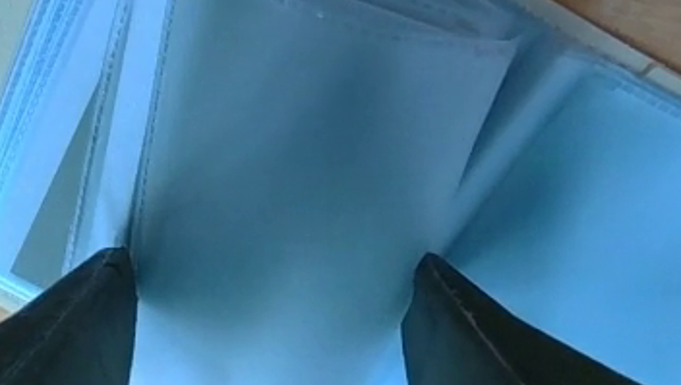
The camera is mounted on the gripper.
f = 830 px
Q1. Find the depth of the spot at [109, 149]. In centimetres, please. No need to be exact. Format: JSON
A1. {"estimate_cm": 14}

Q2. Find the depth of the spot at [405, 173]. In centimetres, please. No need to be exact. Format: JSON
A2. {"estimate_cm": 13}

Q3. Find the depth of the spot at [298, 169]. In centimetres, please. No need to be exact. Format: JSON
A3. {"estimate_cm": 13}

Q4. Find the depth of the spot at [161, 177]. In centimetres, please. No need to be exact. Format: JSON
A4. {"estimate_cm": 13}

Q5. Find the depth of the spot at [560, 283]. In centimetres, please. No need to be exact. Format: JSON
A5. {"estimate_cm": 15}

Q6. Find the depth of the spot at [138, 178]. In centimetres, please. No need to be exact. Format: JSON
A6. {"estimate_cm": 14}

